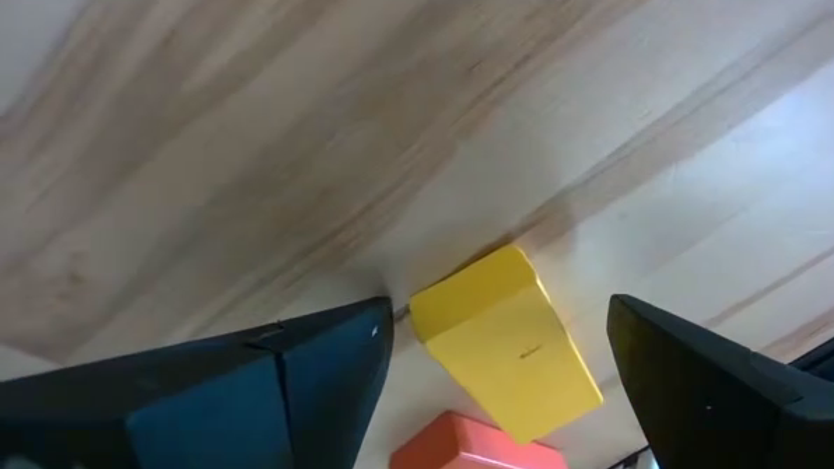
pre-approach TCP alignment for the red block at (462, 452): left by 0.7cm, down by 4.8cm
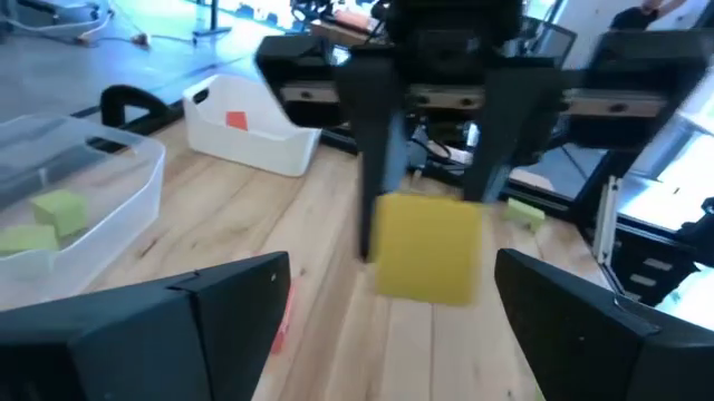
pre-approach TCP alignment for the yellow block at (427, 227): right by 0.9cm, up by 1.5cm
